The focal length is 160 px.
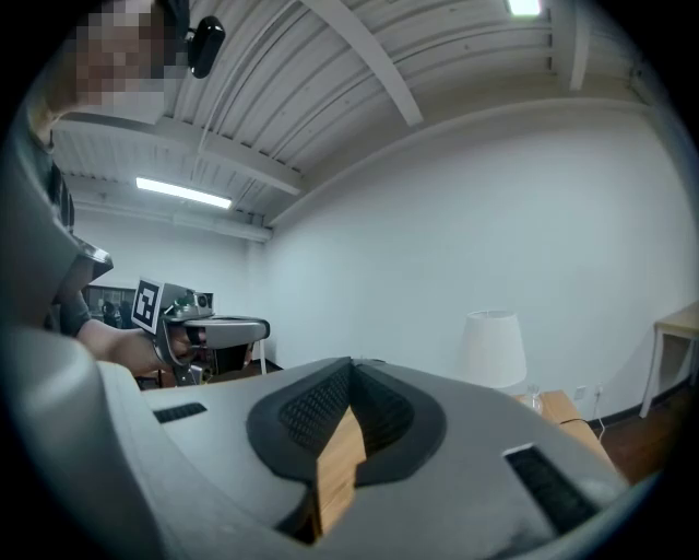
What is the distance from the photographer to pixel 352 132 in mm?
1545

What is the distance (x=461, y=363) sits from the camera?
1.250 feet

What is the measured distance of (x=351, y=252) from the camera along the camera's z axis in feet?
5.559

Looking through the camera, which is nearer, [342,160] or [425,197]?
[425,197]

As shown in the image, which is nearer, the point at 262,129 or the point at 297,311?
the point at 262,129

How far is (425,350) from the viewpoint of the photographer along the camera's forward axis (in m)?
1.157

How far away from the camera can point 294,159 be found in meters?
1.884

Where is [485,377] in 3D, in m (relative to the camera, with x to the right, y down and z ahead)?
(0.334, 0.252, 0.298)

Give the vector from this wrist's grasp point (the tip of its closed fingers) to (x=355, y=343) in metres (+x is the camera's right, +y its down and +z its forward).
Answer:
(0.071, 0.629, 1.465)

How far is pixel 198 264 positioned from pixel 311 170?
265.2cm

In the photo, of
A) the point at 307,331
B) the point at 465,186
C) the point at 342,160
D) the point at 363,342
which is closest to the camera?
the point at 465,186

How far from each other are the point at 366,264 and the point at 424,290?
1.941 ft

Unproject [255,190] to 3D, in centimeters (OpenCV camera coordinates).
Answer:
(-159.9, -143.5, 242.3)

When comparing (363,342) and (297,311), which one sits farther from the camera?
(297,311)

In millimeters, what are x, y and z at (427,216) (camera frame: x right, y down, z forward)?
(637, -480, 1229)

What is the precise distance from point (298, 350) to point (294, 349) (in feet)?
0.376

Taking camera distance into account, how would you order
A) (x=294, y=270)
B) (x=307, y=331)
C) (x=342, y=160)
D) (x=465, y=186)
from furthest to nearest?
(x=294, y=270) → (x=307, y=331) → (x=342, y=160) → (x=465, y=186)

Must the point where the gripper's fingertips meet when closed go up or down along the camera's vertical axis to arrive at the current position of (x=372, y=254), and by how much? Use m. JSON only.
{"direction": "up", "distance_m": 0.249}

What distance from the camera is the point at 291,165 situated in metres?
1.993

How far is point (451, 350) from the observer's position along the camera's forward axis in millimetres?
1036

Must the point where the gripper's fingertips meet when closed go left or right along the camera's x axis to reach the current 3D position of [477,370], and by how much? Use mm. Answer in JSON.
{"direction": "right", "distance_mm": 332}

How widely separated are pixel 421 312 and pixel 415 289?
18.5 centimetres

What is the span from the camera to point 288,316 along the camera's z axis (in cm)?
235.1

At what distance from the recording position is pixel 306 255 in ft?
7.134

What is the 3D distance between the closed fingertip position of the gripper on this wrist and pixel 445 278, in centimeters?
124.3

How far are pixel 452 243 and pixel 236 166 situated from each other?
7.617 feet

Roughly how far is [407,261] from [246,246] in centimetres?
337.8
